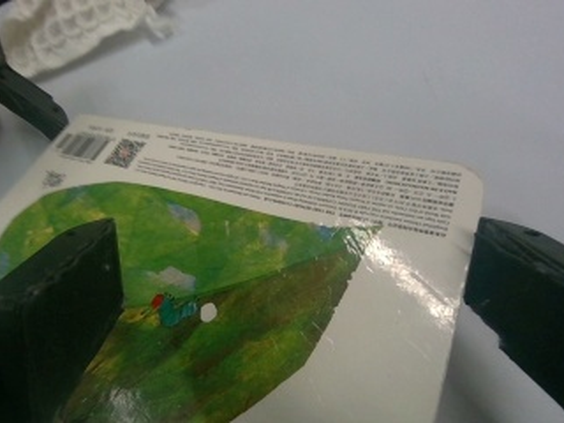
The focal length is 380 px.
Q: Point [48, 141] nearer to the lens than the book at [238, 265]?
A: No
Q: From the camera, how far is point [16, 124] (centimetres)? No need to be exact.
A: 23 centimetres
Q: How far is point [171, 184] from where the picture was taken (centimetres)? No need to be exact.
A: 15 centimetres
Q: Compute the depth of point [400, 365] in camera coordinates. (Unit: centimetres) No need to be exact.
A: 11 centimetres
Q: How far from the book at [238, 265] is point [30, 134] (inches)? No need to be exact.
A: 7 inches
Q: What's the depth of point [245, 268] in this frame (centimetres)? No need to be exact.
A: 13 centimetres
